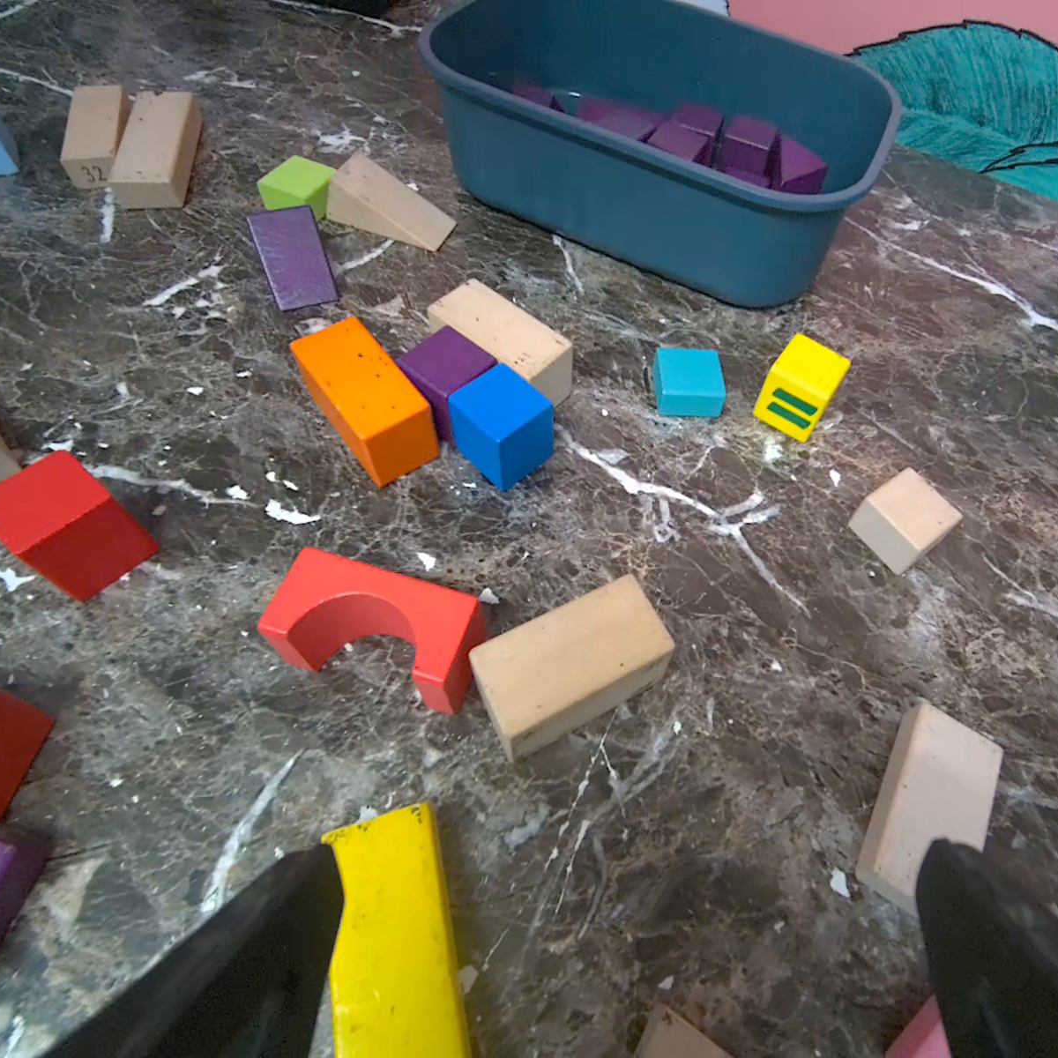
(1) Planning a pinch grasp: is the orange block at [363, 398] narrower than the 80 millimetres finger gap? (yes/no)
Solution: yes
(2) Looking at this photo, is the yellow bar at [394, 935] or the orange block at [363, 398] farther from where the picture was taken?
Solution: the orange block
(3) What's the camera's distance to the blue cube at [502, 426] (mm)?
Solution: approx. 229 millimetres
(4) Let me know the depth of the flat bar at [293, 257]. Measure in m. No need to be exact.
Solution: approx. 0.28 metres
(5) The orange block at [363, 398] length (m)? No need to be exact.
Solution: approx. 0.07 metres
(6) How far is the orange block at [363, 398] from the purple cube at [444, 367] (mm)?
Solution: approx. 34 millimetres
